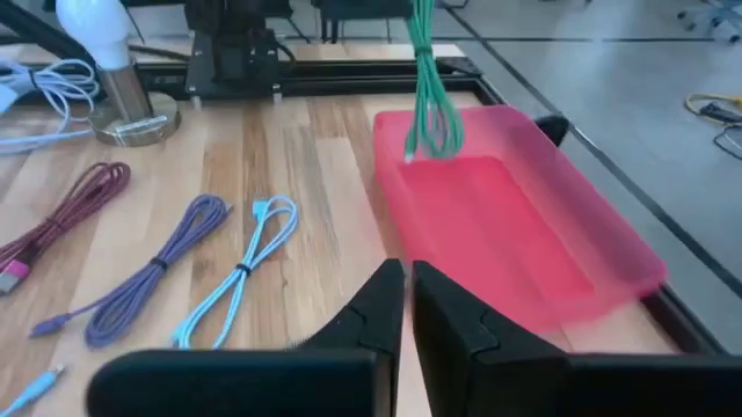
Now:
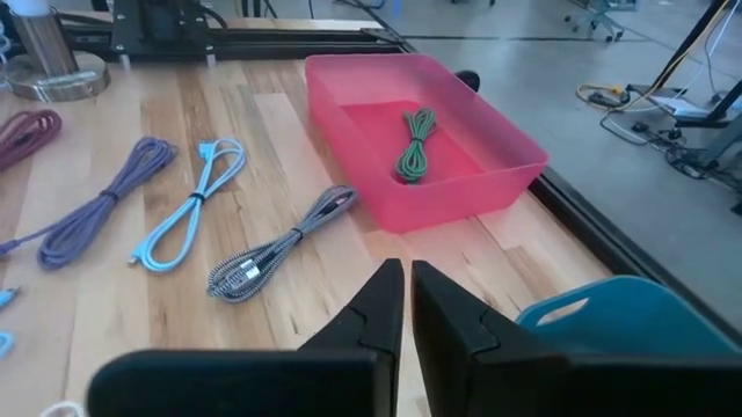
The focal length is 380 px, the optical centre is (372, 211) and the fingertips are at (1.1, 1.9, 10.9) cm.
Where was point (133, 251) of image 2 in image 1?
[174, 333]
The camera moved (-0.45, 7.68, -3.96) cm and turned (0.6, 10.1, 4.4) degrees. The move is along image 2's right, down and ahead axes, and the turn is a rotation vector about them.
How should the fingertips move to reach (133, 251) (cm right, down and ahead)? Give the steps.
Match in image 1: (174, 333)
Lens distortion: small
Corrected for the turn = (174, 333) rotated by (-0.6, -10.1, -4.4) degrees = (90, 371)
Disparity in y = 371 - 251 = 120 px
Pixels from centre = 371 - 211 = 160 px
Depth = (focal length * move down - pixels from centre * move ahead) / disparity = (380 * 7.68 - 160 * (-3.96)) / 120 = (2918.4 - (-633.6)) / 120 = 3552 / 120 = 29.6 cm
Right of the camera: about -18.8 cm
Down from the camera: about 3.2 cm
From the fingertips = (right, down, depth) - fingertips = (-18.8, 3.2, 29.6) - (1.1, 1.9, 10.9) = (-19.9, 1.3, 18.7) cm
Would the fingertips close on that exact spot? no
